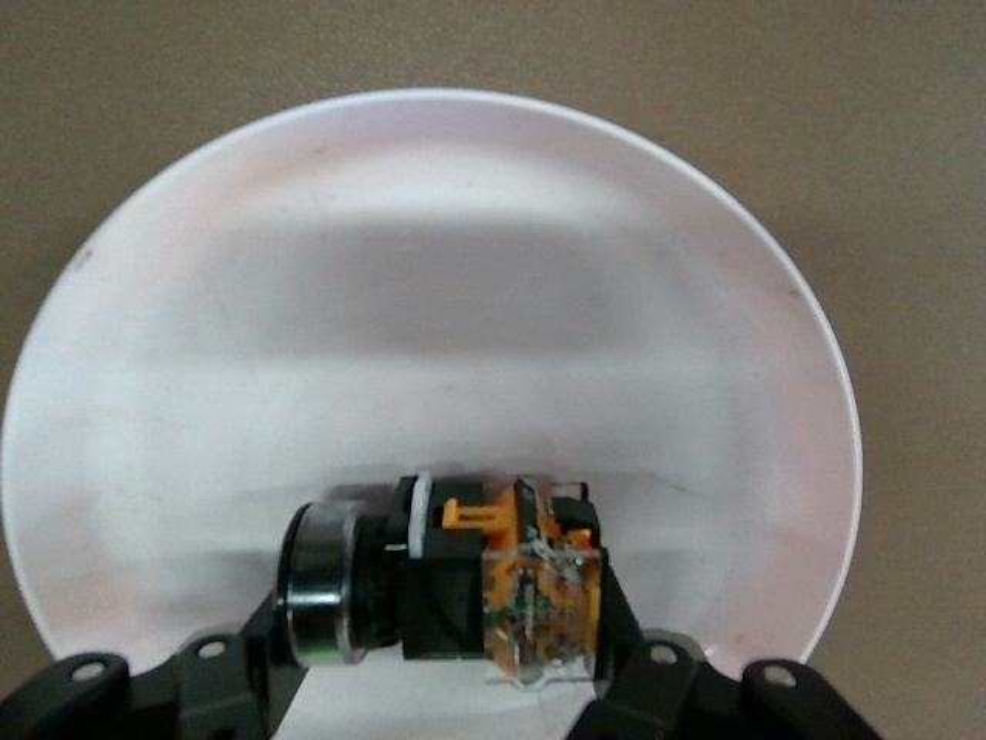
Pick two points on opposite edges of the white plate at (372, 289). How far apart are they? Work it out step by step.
Physical size ≈ 16.8 cm
Edge pixels: (16, 377), (848, 385)
Size in pixels = √((848 − 16)² + (385 − 377)²) = 832 px
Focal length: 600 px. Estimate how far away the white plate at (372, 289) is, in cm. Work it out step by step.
Depth = focal length × physical size / size in pixels = 600 × 16.8 / 832 = 12.1 cm
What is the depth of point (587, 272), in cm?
12.9
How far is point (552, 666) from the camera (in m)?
0.120
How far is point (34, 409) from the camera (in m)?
0.121
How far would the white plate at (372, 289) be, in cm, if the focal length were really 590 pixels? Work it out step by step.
Depth = focal length × physical size / size in pixels = 590 × 16.8 / 832 = 11.9 cm
